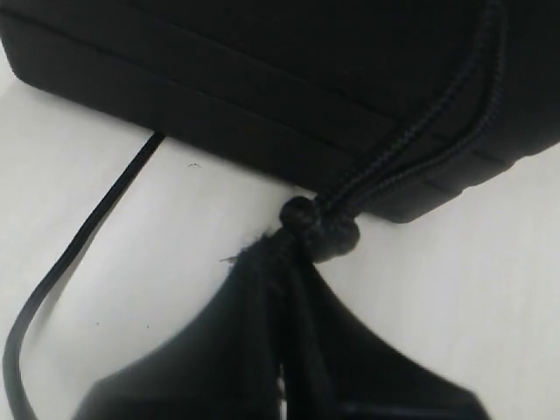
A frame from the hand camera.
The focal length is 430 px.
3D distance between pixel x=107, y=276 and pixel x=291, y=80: 0.156 m.
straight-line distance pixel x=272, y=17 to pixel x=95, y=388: 0.212 m.
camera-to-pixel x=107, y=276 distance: 0.254 m.
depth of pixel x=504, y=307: 0.311 m.
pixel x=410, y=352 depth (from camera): 0.285 m.
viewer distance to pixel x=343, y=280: 0.288 m.
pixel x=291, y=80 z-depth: 0.199 m.
